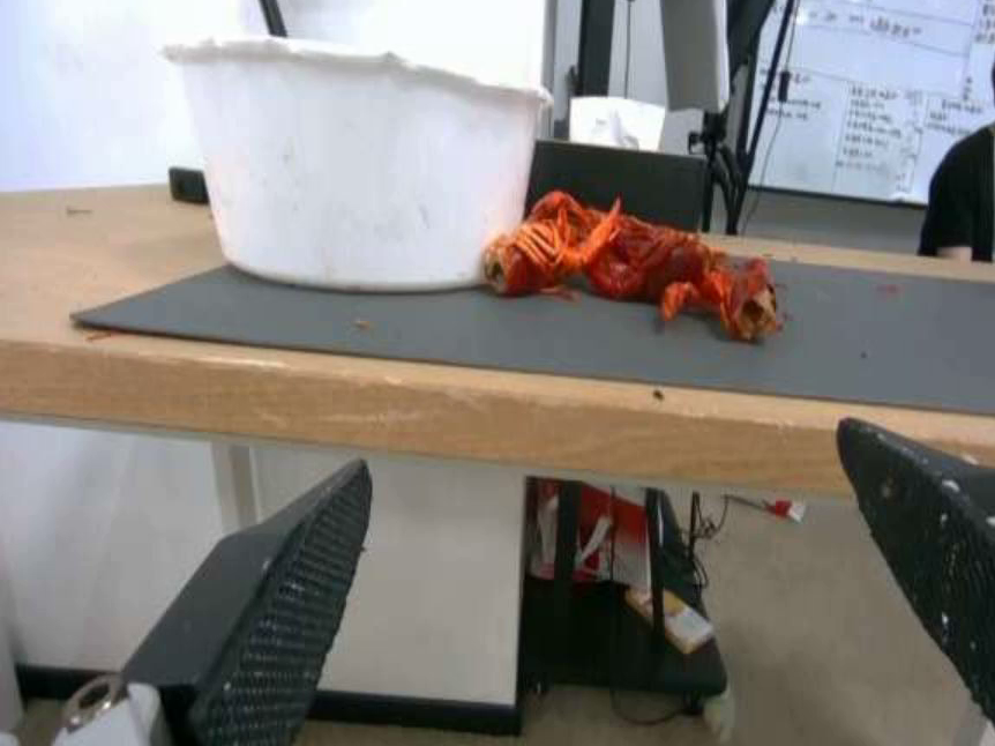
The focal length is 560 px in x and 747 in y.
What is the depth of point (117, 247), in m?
0.366
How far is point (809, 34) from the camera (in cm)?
238.1
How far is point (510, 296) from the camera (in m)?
0.336
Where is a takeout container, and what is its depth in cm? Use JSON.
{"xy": [364, 171], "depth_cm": 28.9}
